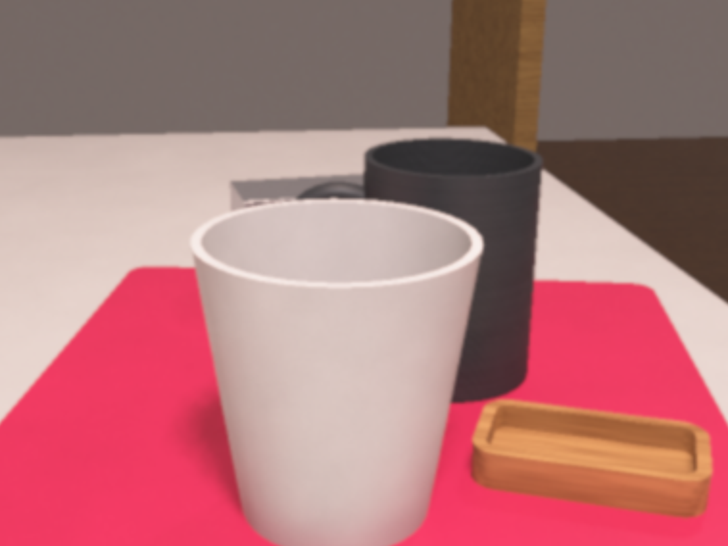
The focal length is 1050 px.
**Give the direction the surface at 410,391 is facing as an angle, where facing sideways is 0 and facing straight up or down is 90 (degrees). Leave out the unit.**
8

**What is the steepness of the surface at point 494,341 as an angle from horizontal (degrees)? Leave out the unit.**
90

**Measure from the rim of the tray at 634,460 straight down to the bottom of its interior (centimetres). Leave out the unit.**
0.9

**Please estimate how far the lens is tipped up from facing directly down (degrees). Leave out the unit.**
71

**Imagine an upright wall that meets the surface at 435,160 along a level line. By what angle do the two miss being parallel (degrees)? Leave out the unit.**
0

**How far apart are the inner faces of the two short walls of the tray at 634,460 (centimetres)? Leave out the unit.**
7.1

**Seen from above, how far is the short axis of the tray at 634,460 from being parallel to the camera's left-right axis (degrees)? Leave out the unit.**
75

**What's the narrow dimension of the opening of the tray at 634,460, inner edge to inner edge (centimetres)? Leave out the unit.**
3.4

